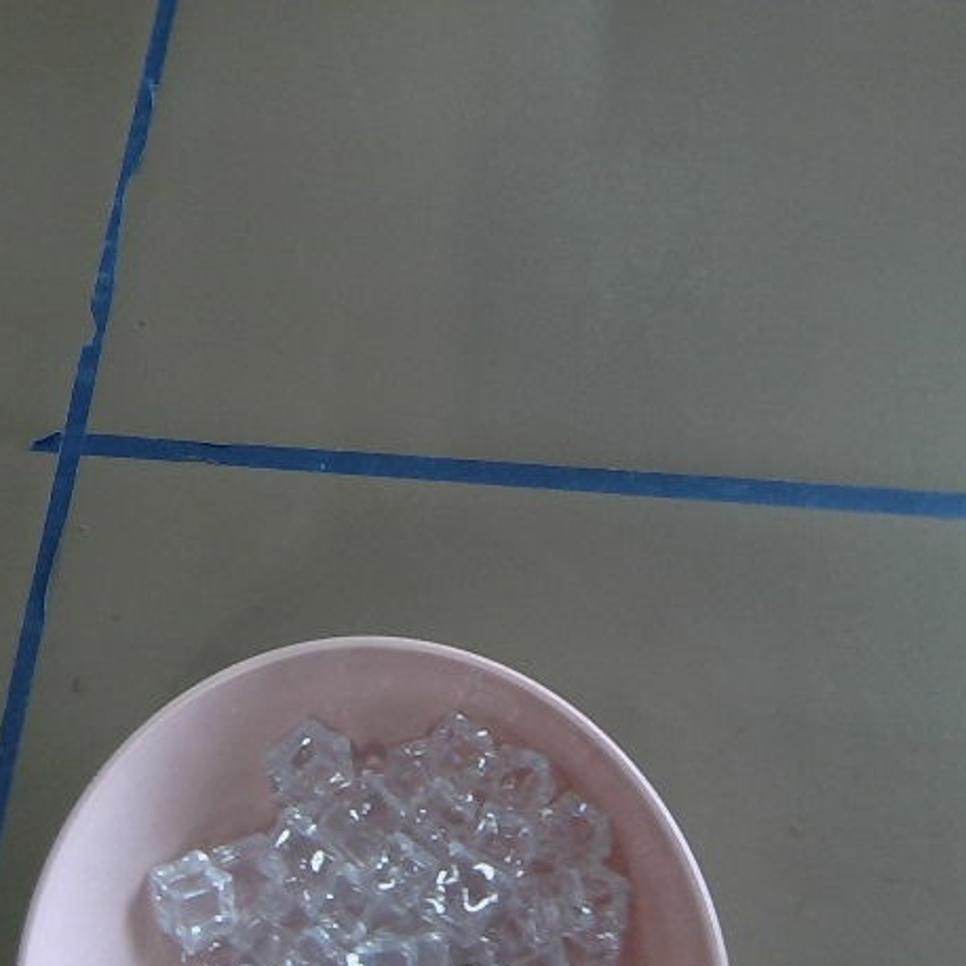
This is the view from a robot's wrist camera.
Tell me how wide the ice at column 190, row 891 is. Tell me briefly. Answer: About 0.027 m.
